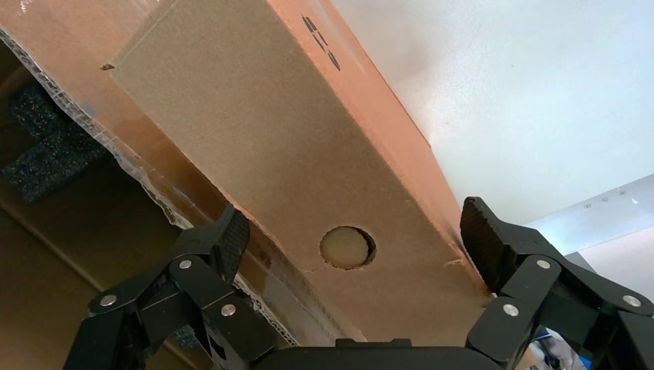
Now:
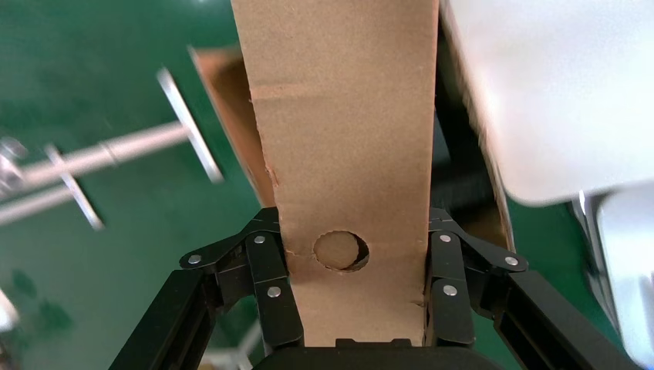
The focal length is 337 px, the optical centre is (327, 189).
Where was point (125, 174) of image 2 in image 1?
out of view
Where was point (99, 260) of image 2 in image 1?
out of view
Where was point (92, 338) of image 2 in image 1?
out of view
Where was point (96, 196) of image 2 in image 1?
out of view
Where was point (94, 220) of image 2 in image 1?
out of view
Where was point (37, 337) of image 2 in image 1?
out of view
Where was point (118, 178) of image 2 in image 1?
out of view
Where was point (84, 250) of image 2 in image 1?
out of view
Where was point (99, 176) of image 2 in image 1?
out of view
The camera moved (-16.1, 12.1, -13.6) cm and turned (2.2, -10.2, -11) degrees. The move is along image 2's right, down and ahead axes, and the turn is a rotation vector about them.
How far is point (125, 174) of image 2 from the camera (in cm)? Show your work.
Same point in image 1: out of view, so can't triangulate
Depth by eye ≈ 145.9 cm
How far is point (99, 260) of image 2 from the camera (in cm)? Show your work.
Same point in image 1: out of view, so can't triangulate
Depth by eye ≈ 180.5 cm
